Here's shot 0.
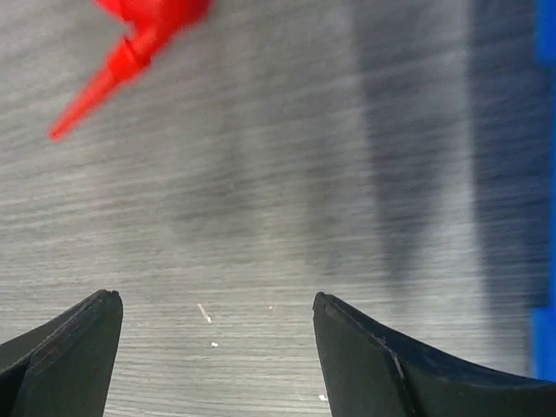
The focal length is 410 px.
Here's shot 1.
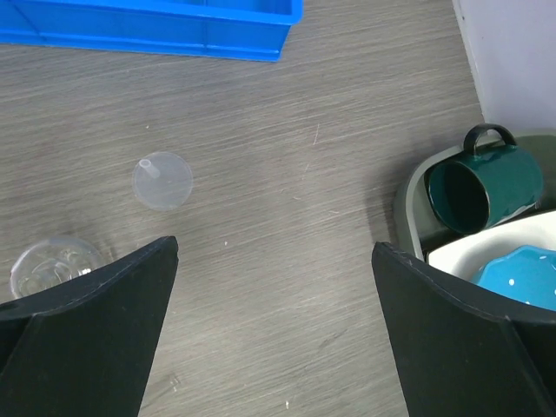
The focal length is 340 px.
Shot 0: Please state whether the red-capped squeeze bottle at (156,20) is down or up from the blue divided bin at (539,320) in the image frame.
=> Up
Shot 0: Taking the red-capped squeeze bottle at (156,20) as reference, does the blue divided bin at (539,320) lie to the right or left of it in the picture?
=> Right
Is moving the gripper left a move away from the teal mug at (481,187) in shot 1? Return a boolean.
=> True
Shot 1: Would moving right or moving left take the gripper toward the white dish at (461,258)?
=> Right
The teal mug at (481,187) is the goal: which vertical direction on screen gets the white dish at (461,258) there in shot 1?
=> Up
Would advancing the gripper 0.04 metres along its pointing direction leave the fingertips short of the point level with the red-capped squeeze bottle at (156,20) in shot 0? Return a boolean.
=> True
